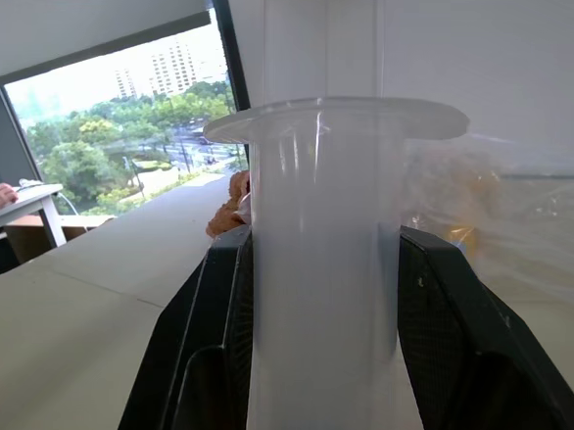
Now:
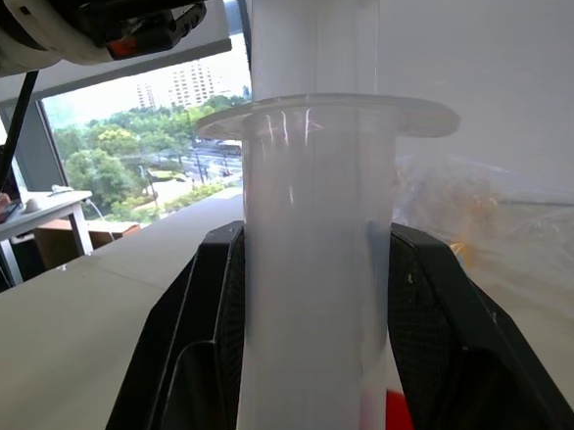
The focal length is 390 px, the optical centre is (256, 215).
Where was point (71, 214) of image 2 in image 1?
[41, 209]
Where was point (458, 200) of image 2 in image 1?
[456, 176]
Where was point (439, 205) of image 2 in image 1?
[434, 183]
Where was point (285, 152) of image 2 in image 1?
moved
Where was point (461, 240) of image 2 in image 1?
[464, 224]
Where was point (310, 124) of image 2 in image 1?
moved
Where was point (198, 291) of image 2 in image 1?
on the gripper
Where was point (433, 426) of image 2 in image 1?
on the gripper
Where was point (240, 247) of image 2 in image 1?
on the gripper
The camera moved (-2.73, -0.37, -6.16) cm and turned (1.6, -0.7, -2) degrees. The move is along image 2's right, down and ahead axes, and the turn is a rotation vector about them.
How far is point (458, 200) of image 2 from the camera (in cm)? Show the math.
Match in image 1: (456, 176)
Lens distortion: small
Corrected for the turn = (456, 176) rotated by (-1.6, 0.7, 2) degrees = (463, 194)
Parallax in y = 194 − 200 = -6 px, too small to triangulate
Depth ≈ 45.3 cm
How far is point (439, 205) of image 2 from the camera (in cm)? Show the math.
Match in image 1: (434, 183)
Lens distortion: small
Corrected for the turn = (434, 183) rotated by (-1.6, 0.7, 2) degrees = (440, 200)
Parallax in y = 200 − 205 = -5 px, too small to triangulate
Depth ≈ 45.0 cm
